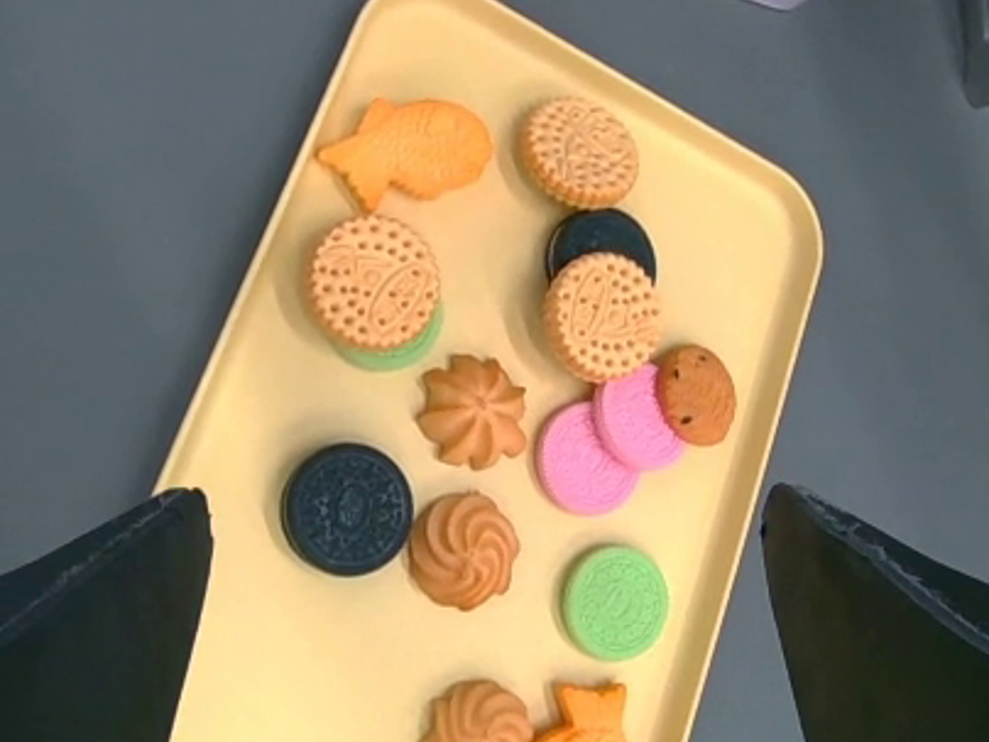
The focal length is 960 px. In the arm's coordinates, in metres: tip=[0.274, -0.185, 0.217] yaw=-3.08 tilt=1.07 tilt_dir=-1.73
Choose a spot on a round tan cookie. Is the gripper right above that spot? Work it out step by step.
Round tan cookie: at (576, 148)
Spot straight below the gripper: (286, 528)
Offset right in the picture ≈ 0.105 m
Offset up in the picture ≈ 0.146 m
Picture right, in the arm's axes = (cos(yaw), sin(yaw)) = (cos(-3.08), sin(-3.08)) = (-0.998, -0.062)
Picture up, in the arm's axes = (-sin(yaw), cos(yaw)) = (0.062, -0.998)
Move = offset right × picture right + offset up × picture up = 0.105 × (-0.998, -0.062) + 0.146 × (0.062, -0.998) = (-0.096, -0.152) m
Target = tip + move = (0.274, -0.185) + (-0.096, -0.152) = (0.178, -0.337) m
Distance to move = √((-0.096)² + (-0.152)²) = 0.180 m
Lined up (within 0.02 m)? 0.180 ≥ 0.02, so no
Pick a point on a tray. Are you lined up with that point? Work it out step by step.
Tray: at (314, 674)
Spot straight below the gripper: (286, 528)
Offset right in the picture ≈ 0.013 m
Offset up in the picture ≈ -0.049 m
Picture right, in the arm's axes = (cos(yaw), sin(yaw)) = (cos(-3.08), sin(-3.08)) = (-0.998, -0.062)
Picture up, in the arm's axes = (-sin(yaw), cos(yaw)) = (0.062, -0.998)
Move = offset right × picture right + offset up × picture up = 0.013 × (-0.998, -0.062) + (-0.049) × (0.062, -0.998) = (-0.016, 0.048) m
Target = tip + move = (0.274, -0.185) + (-0.016, 0.048) = (0.258, -0.137) m
Distance to move = √((-0.016)² + 0.048²) = 0.051 m
Lined up (within 0.02 m)? 0.051 ≥ 0.02, so no
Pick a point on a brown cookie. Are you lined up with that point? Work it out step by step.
Brown cookie: at (696, 388)
Spot straight below the gripper: (286, 528)
Offset right in the picture ≈ 0.161 m
Offset up in the picture ≈ 0.056 m
Picture right, in the arm's axes = (cos(yaw), sin(yaw)) = (cos(-3.08), sin(-3.08)) = (-0.998, -0.062)
Picture up, in the arm's axes = (-sin(yaw), cos(yaw)) = (0.062, -0.998)
Move = offset right × picture right + offset up × picture up = 0.161 × (-0.998, -0.062) + 0.056 × (0.062, -0.998) = (-0.157, -0.066) m
Target = tip + move = (0.274, -0.185) + (-0.157, -0.066) = (0.117, -0.251) m
Distance to move = √((-0.157)² + (-0.066)²) = 0.170 m
Lined up (within 0.02 m)? 0.170 ≥ 0.02, so no
